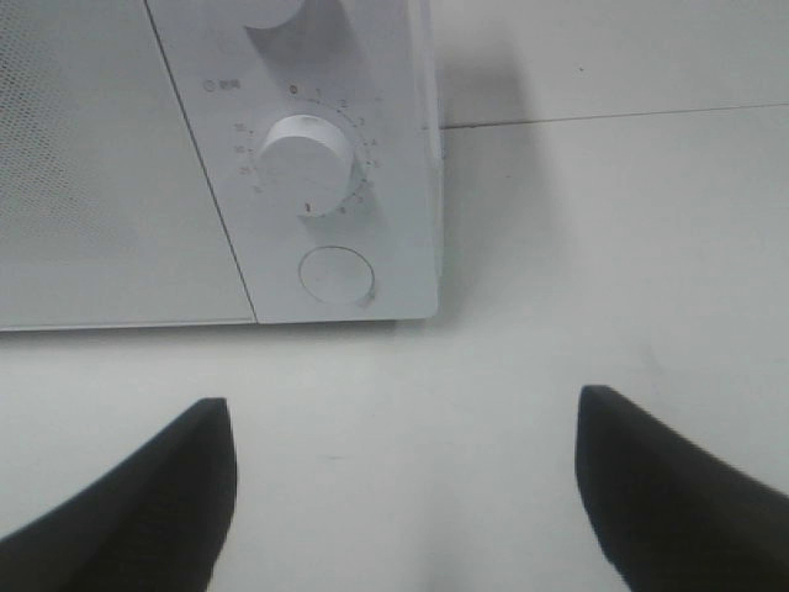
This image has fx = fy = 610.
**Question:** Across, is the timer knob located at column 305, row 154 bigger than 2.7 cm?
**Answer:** Yes

